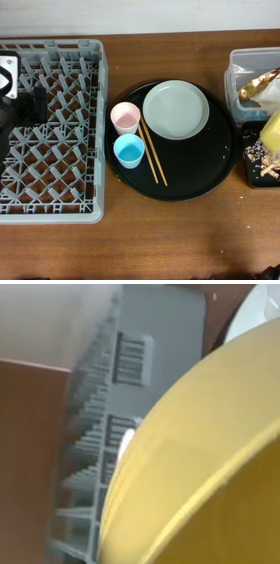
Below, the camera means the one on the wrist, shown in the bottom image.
Going straight from the surface at <81, 461> to the surface at <71, 382> covers 164 mm.
Comparing how far the surface at <190, 360> and the surface at <18, 327> are from the camera, the nearer is the surface at <190, 360>.
The vector from the surface at <18, 327> to the surface at <129, 411> has a length of 562 mm.
